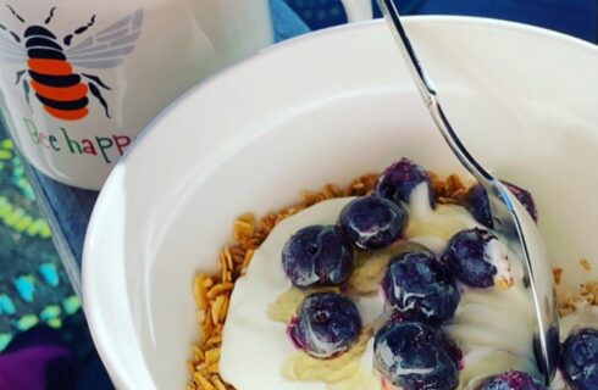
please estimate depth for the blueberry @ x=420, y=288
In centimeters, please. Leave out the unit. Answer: 27.8
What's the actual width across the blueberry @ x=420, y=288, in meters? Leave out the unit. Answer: 0.015
